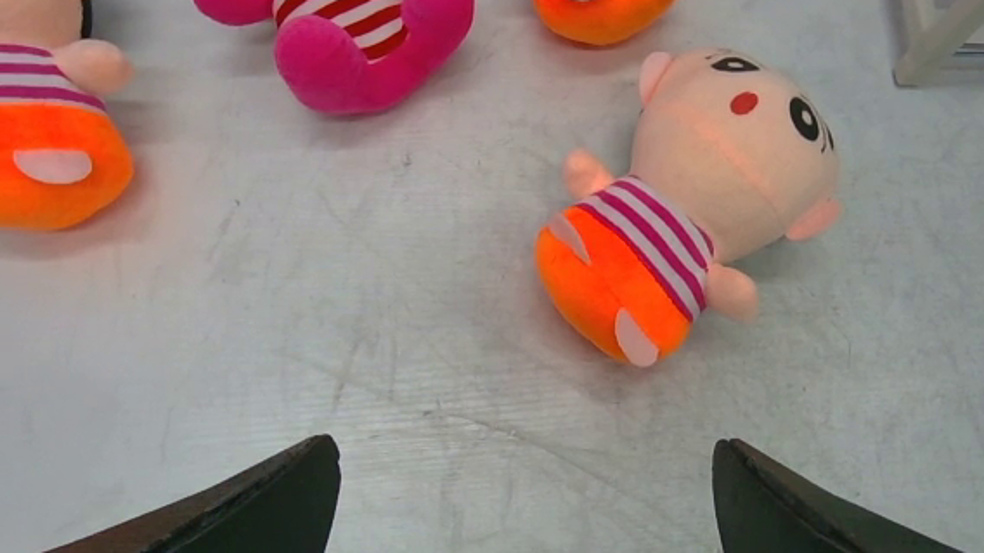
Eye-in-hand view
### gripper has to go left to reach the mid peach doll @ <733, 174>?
No.

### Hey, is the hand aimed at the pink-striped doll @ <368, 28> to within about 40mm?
No.

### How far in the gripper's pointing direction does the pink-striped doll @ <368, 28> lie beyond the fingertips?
27.5cm.

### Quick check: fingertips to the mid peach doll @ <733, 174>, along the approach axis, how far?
19.0cm.

